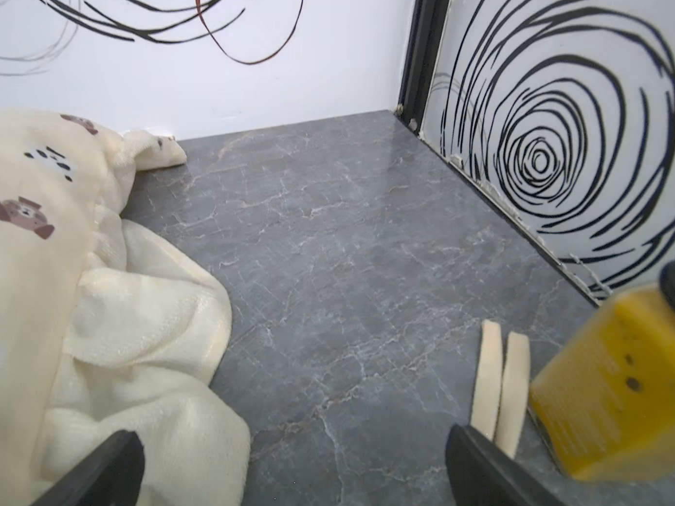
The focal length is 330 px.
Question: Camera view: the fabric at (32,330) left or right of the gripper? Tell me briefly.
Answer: Easy: left.

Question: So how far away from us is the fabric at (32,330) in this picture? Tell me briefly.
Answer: Approximately 5.8 in.

